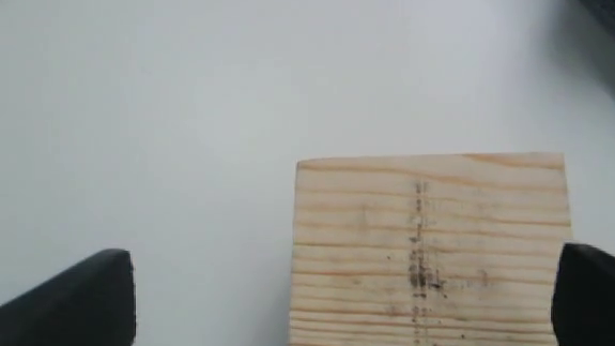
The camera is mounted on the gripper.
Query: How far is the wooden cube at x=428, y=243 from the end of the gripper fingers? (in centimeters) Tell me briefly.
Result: The wooden cube at x=428, y=243 sits 4.0 cm from the gripper's fingertips.
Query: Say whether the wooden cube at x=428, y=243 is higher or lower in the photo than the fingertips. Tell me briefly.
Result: In the photo, the wooden cube at x=428, y=243 appears higher than the fingertips.
